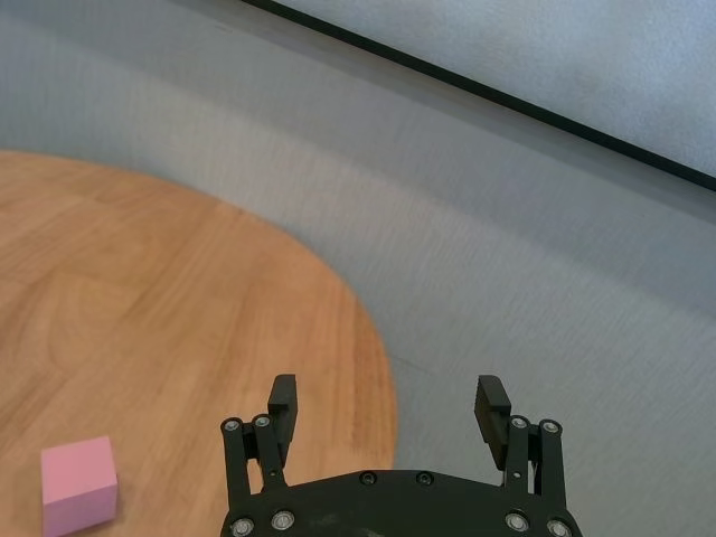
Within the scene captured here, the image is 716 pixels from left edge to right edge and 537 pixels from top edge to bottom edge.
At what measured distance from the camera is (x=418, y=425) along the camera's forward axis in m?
0.665

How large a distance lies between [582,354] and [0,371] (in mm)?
581

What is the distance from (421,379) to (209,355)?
36.2 centimetres

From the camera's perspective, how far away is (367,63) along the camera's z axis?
1.583ft

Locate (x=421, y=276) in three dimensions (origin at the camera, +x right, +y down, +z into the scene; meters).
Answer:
(0.081, 0.007, 0.568)

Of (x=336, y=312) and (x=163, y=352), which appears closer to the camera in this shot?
(x=163, y=352)

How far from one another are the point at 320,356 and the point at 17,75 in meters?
0.596

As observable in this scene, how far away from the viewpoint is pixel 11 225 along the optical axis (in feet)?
1.319

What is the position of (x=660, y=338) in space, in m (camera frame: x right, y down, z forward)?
(0.360, 0.080, 0.519)

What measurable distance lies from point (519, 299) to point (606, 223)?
0.131 meters

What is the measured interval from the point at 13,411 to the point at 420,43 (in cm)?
45.1

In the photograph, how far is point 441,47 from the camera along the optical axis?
1.442 ft

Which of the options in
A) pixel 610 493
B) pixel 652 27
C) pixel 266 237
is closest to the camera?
pixel 652 27

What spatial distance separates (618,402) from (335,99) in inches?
20.49

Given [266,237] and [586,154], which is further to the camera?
[266,237]

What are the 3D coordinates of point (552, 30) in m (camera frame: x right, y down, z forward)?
(0.182, -0.225, 0.409)

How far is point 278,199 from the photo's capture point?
22.71 inches

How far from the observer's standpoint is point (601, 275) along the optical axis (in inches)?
20.03

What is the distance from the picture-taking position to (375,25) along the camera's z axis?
0.448 meters

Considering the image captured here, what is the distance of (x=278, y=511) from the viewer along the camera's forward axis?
0.100 metres

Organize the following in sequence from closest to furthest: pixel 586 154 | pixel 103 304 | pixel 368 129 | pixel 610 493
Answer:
pixel 103 304
pixel 586 154
pixel 368 129
pixel 610 493

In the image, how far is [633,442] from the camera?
0.584 m

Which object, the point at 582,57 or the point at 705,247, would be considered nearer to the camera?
the point at 582,57
